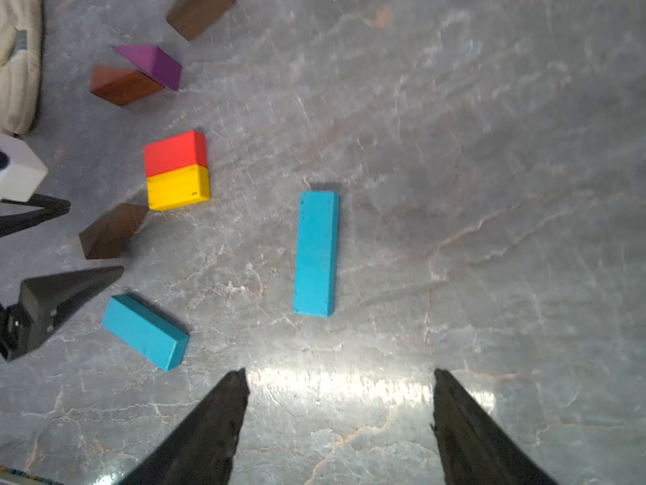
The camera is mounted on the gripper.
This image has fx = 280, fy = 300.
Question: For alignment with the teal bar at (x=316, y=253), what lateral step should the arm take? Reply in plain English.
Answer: To be in line with the teal bar at (x=316, y=253), the fingertips should slide 14 mm to the left.

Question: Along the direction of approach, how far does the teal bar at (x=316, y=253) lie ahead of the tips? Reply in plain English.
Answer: Along the tool axis, the teal bar at (x=316, y=253) sits beyond the tool tip by 122 mm.

